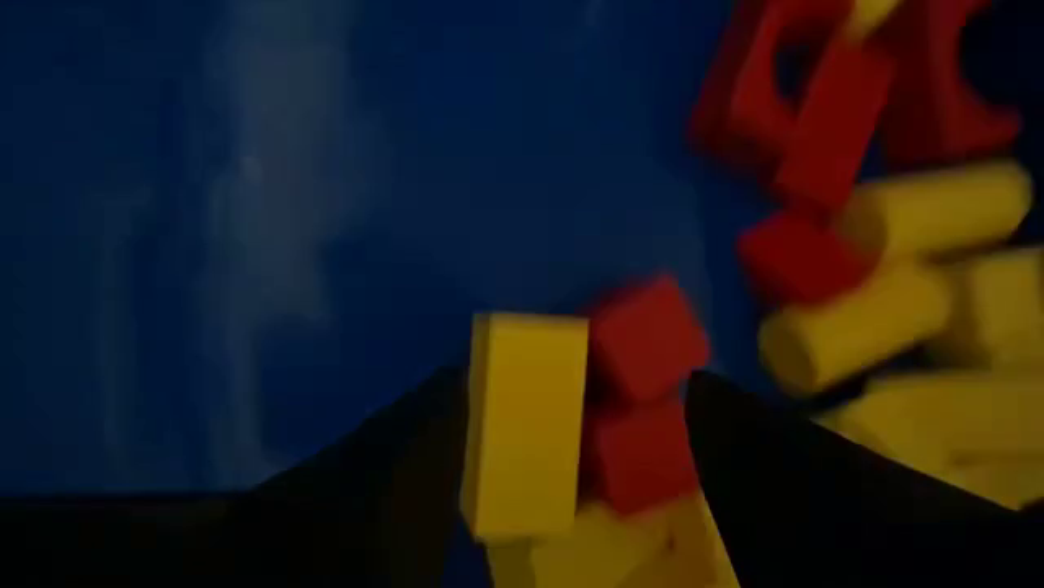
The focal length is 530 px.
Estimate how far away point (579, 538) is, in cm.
14.7
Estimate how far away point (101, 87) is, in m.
0.144
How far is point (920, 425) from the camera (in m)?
0.175
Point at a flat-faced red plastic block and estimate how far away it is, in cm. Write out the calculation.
Position in the image: (650, 348)
Edge pixels: (620, 293), (671, 392)
Span in the image = sqrt((671 - 620)**2 + (392 - 293)**2) = 111 px
True span ~ 3.1 cm
Distance from the camera = focal length * true span / span in the image = 530 * 3.1 / 111 = 14.8 cm
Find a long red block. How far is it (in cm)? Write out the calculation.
Position in the image: (845, 95)
Edge pixels: (802, 209), (865, 46)
Span in the image = sqrt((865 - 802)**2 + (209 - 46)**2) = 175 px
True span ~ 5.8 cm
Distance from the camera = focal length * true span / span in the image = 530 * 5.8 / 175 = 17.6 cm
